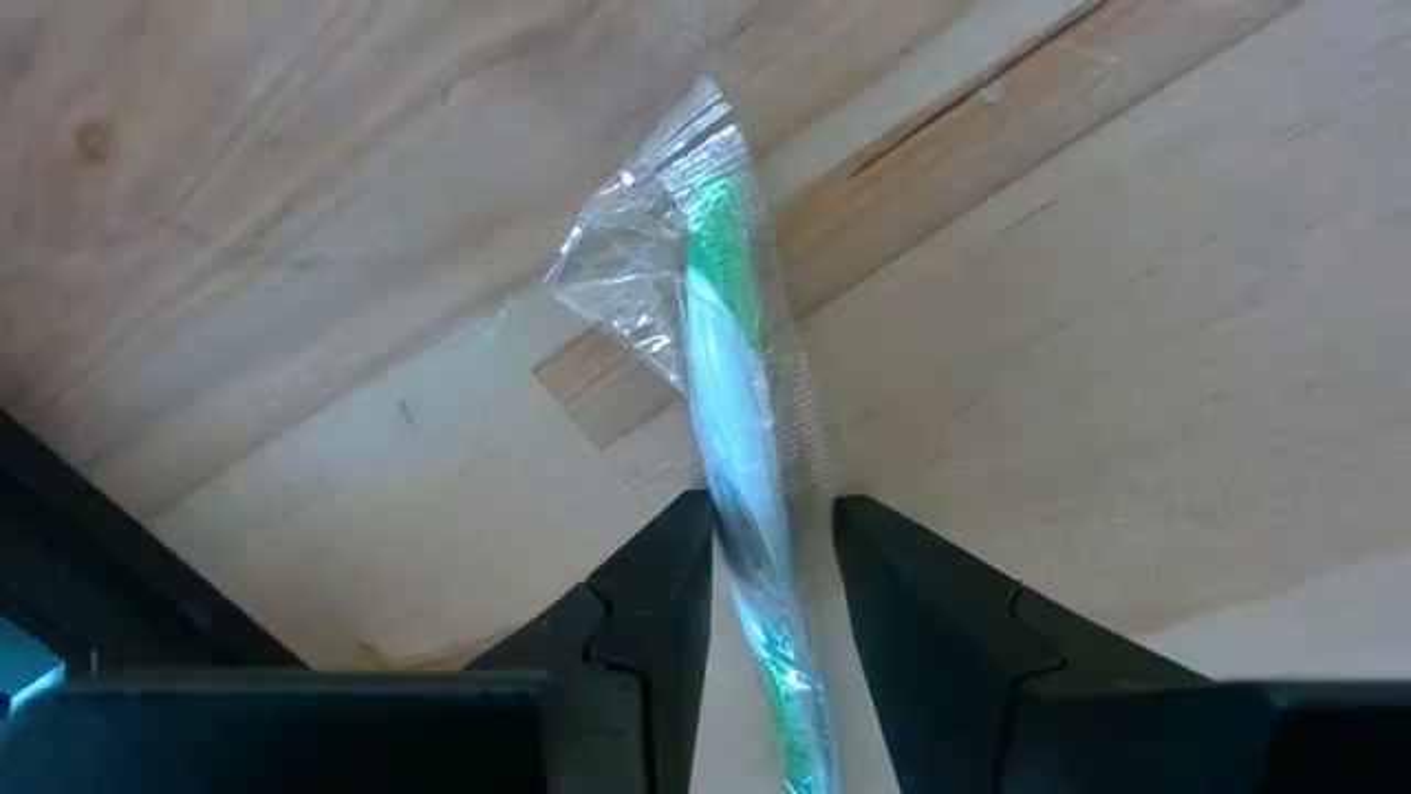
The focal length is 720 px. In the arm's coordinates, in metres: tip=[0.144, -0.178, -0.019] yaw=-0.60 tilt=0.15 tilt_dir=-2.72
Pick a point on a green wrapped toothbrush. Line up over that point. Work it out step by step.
Green wrapped toothbrush: pixel (739, 420)
Where the gripper would land: (776, 527)
Gap right in the image ≈ -0.006 m
Gap up in the image ≈ 0.024 m
Image right, in the arm's axes = (cos(yaw), sin(yaw)) = (cos(-0.60), sin(-0.60)) = (0.825, -0.565)
Image up, in the arm's axes = (-sin(yaw), cos(yaw)) = (0.565, 0.825)
Move = gap right × image right + gap up × image up = -0.006 × (0.825, -0.565) + 0.024 × (0.565, 0.825) = (0.009, 0.023) m
Goal = tip + move = (0.144, -0.178) + (0.009, 0.023) = (0.153, -0.155) m
Length of the move = √(0.009² + 0.023²) = 0.025 m
Lined up to begin with (within 0.02 m)? 0.025 ≥ 0.02, so no
